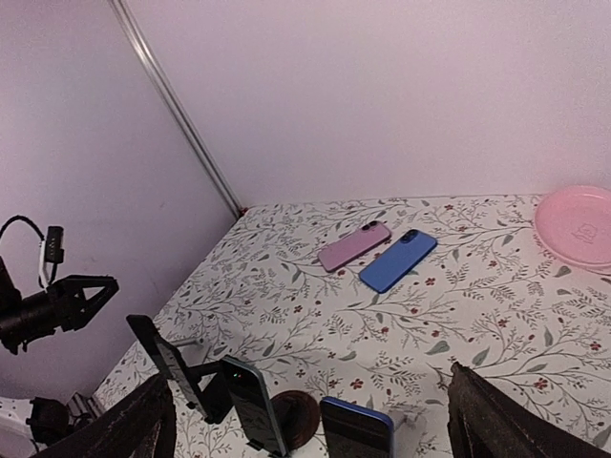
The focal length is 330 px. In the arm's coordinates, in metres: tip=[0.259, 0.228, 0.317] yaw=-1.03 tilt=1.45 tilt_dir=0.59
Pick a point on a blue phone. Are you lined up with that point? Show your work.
Blue phone: at (359, 431)
Spot straight below the gripper: below the picture
Offset right in the picture ≈ -0.035 m
Offset up in the picture ≈ 0.055 m
Picture right, in the arm's axes = (cos(yaw), sin(yaw)) = (cos(-1.03), sin(-1.03)) = (0.515, -0.857)
Picture up, in the arm's axes = (-sin(yaw), cos(yaw)) = (0.857, 0.515)
Move = offset right × picture right + offset up × picture up = -0.035 × (0.515, -0.857) + 0.055 × (0.857, 0.515) = (0.029, 0.058) m
New position = tip + move = (0.259, 0.228) + (0.029, 0.058) = (0.288, 0.286) m
Distance to move = √(0.029² + 0.058²) = 0.065 m
Lined up (within 0.02 m)? 0.065 ≥ 0.02, so no
